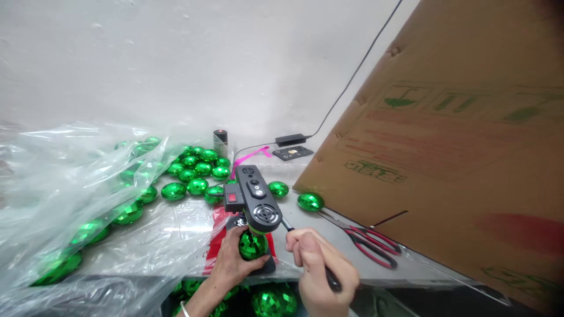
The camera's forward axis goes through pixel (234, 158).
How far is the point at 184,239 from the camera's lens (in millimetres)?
362

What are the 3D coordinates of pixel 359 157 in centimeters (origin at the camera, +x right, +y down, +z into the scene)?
(30.0, -0.3, 33.1)

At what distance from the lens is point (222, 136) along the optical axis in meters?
0.58

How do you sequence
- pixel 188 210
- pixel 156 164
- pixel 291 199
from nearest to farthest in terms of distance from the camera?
pixel 156 164 < pixel 188 210 < pixel 291 199

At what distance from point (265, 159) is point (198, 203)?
1.001 feet

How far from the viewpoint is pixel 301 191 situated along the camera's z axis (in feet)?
1.61

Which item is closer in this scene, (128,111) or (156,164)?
(156,164)

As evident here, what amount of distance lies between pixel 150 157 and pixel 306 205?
1.609 feet

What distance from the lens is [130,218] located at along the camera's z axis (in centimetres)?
36.6

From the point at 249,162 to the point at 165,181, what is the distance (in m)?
0.36

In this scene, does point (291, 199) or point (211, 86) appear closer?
point (291, 199)

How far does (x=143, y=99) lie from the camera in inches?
23.71

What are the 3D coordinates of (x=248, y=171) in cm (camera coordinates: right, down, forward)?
(2.8, 3.6, 28.4)

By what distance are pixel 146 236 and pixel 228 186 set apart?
321mm

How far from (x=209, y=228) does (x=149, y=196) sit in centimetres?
23.5

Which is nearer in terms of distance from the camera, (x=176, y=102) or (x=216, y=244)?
(x=216, y=244)

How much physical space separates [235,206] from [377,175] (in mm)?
357

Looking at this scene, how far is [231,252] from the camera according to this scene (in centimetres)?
28.1

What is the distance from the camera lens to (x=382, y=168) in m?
0.32

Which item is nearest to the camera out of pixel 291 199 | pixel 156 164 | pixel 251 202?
pixel 251 202

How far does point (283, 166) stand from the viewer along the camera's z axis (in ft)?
1.59

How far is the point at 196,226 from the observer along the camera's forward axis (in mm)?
386

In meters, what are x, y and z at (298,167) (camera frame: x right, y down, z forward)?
(0.232, 0.046, 0.505)
